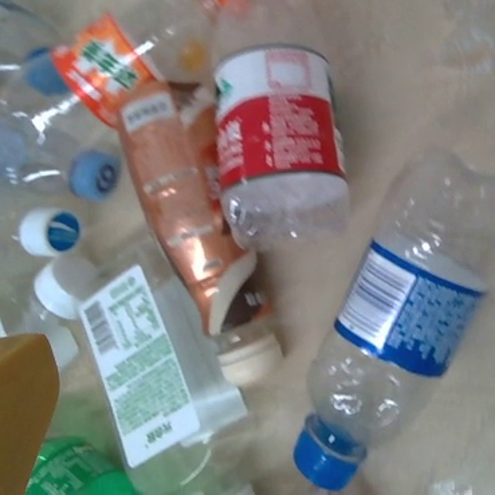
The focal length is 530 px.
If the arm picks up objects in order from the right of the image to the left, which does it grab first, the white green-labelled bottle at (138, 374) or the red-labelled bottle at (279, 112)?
The red-labelled bottle.
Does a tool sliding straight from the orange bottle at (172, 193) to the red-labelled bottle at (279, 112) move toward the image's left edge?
No.
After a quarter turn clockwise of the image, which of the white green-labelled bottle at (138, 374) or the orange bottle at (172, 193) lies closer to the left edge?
The white green-labelled bottle.
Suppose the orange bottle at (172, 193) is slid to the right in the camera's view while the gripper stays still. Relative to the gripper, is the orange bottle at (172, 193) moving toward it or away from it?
Toward it.
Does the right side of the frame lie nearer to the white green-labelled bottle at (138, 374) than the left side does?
No.
